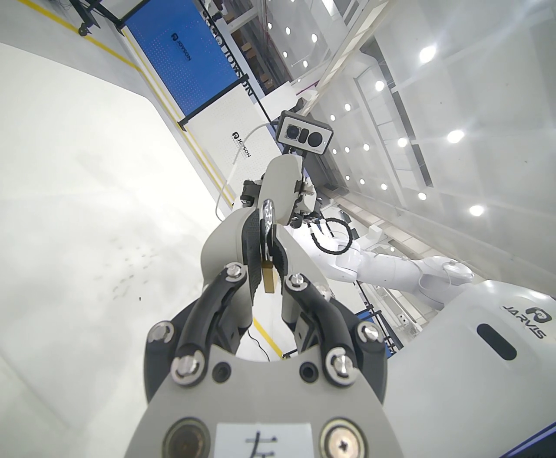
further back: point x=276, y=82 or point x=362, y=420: point x=276, y=82
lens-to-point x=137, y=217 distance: 1.1 ft
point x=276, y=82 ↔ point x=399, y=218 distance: 19.5 ft
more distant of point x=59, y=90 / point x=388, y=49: point x=388, y=49
